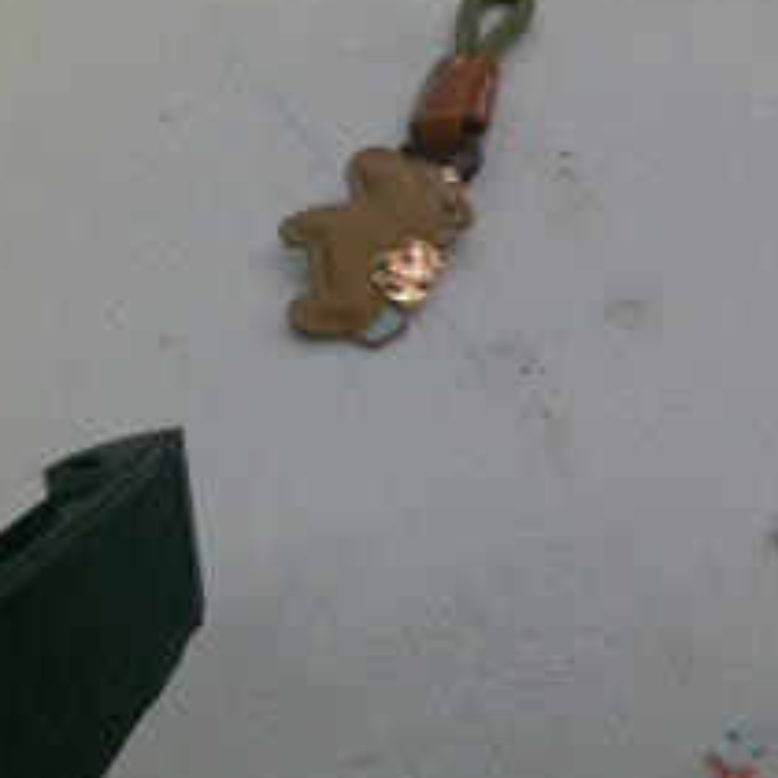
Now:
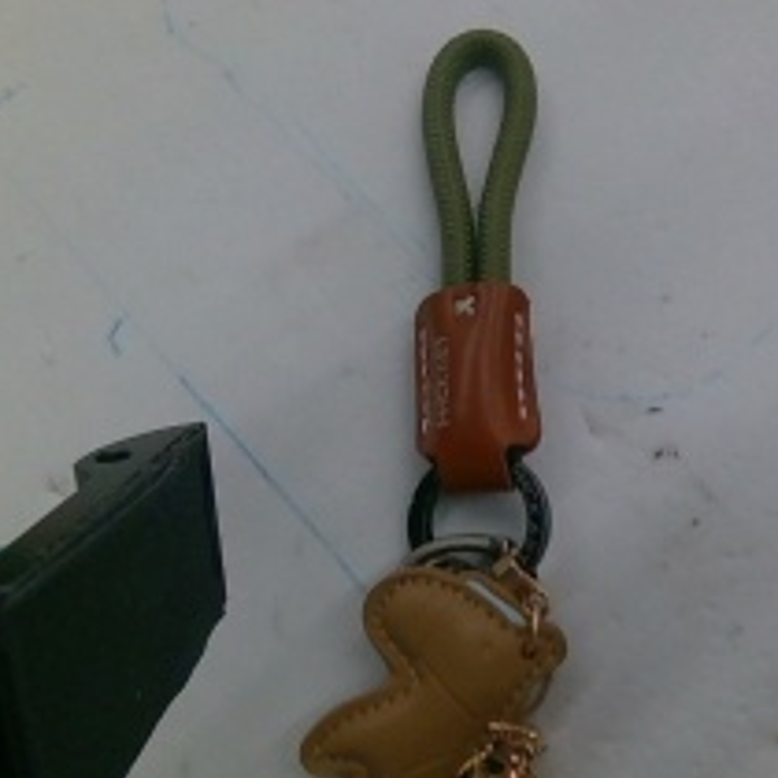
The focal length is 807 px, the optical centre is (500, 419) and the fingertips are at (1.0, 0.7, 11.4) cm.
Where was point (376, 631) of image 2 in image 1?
[351, 174]
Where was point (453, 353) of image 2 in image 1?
[446, 81]
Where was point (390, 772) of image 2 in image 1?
[336, 242]
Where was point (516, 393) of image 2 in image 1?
[478, 102]
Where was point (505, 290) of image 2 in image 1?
[487, 62]
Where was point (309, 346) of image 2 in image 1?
[354, 89]
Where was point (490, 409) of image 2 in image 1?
[460, 102]
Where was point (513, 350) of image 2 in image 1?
[483, 86]
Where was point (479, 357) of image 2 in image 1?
[461, 83]
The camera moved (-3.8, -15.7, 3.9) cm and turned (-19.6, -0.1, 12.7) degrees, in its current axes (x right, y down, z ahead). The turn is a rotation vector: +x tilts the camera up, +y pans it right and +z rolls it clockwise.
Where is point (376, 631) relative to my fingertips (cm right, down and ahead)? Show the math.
In image 1: (351, 174)
Lens distortion: small
Corrected for the turn = (351, 174) rotated by (19.6, 0.1, -12.7) degrees = (232, -125)
Disparity in y = -125 - 631 = -756 px
Pixels from centre = -125 - 419 = -544 px
Depth = (focal length · move down - pixels from centre · move ahead) / disparity = (807 · (-15.7) - (-544) · 3.9) / (-756) = (-12669.9 - (-2121.6)) / (-756) = -10548.3 / (-756) = 14.0 cm
Right of the camera = (x - centre x) · depth / focal length = (376 - 500) · 14.0 / 807 = -2.2 cm
Down from the camera = (y - centre y) · depth / focal length = (631 - 419) · 14.0 / 807 = 3.7 cm
Offset = (right, down, depth) - fingertips = (-2.2, 3.7, 14.0) - (1.0, 0.7, 11.4) = (-3.2, 3.0, 2.6) cm
Would the fingertips close on that exact spot? no
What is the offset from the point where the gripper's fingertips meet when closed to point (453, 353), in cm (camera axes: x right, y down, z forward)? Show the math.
In image 1: (446, 81)
Lens distortion: small
Corrected for the turn = (446, 81) rotated by (19.6, 0.1, -12.7) degrees = (308, -285)
Disparity in y = -285 - 353 = -638 px
Pixels from centre = -285 - 419 = -704 px
Depth = (focal length · move down - pixels from centre · move ahead) / disparity = (807 · (-15.7) - (-704) · 3.9) / (-638) = (-12669.9 - (-2745.6)) / (-638) = -9924.3 / (-638) = 15.6 cm
Right of the camera = (x - centre x) · depth / focal length = (453 - 500) · 15.6 / 807 = -0.9 cm
Down from the camera = (y - centre y) · depth / focal length = (353 - 419) · 15.6 / 807 = -1.3 cm
Offset = (right, down, depth) - fingertips = (-0.9, -1.3, 15.6) - (1.0, 0.7, 11.4) = (-1.9, -2.0, 4.2) cm
Would the fingertips close on that exact spot? no
